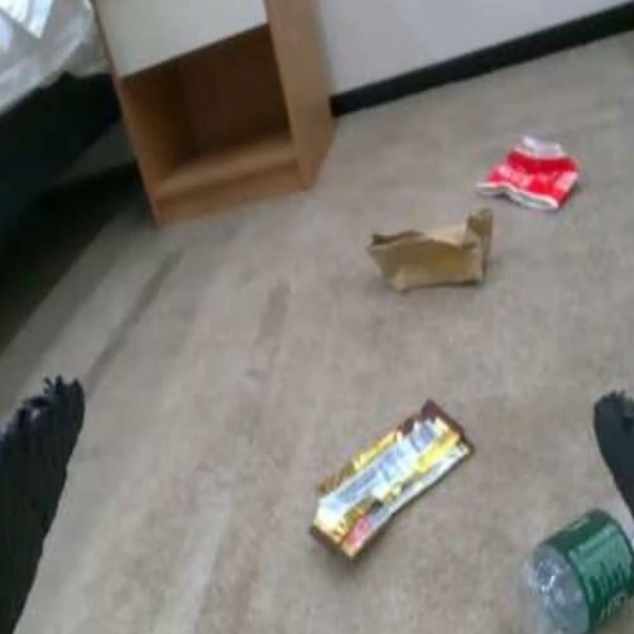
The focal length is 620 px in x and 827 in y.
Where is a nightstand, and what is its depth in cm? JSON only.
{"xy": [220, 77], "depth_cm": 162.6}
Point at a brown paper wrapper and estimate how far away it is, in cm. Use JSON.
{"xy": [431, 251], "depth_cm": 91.0}
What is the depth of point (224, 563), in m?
0.68
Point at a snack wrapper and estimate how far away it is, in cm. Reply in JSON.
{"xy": [390, 479], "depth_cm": 67.1}
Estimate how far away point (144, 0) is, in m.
1.29
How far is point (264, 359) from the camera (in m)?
0.95
